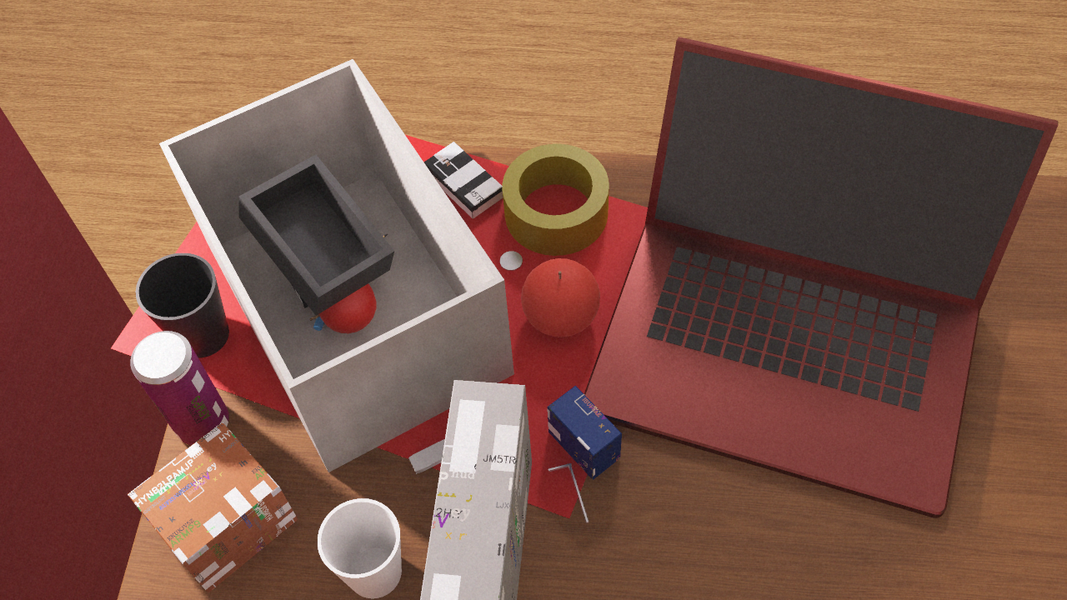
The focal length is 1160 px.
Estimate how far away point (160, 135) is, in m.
2.339
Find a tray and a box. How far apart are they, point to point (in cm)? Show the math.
Tray: pixel (315, 233), depth ≈ 112.6 cm
Box: pixel (214, 507), depth ≈ 98.3 cm
Difference across the image ≈ 24.8 cm
Depth difference = 112.6 - 98.3 = 14.3 cm
Straight-line distance = sqrt(difference across the image^2 + depth difference^2) = sqrt(24.8^2 + 14.3^2) = 28.6 cm
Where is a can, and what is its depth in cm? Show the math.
Position in the image: (178, 385)
Edges: (152, 401), (205, 370)
Span in pixels = sqrt((205 - 152)^2 + (401 - 370)^2) = 61 px
Real span ≈ 5.1 cm
Depth = focal length * real span / span in pixels = 1160 * 5.1 / 61 = 97.0 cm
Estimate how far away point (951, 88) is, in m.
2.330
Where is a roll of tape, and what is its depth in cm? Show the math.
Position in the image: (552, 172)
Edges: (503, 200), (608, 200)
Span in pixels = 608 - 503 = 105 px
Real span ≈ 10.6 cm
Depth = focal length * real span / span in pixels = 1160 * 10.6 / 105 = 117.1 cm
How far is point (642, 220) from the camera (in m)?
1.220
